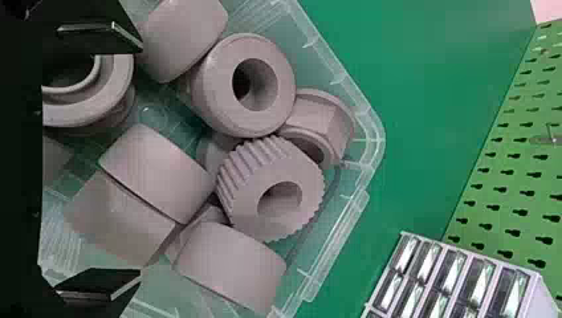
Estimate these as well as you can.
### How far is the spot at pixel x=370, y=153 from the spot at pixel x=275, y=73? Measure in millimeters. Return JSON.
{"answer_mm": 140}

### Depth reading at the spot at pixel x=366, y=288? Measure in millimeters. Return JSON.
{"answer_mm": 547}

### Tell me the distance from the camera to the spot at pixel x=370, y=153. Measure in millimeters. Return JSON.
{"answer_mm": 328}

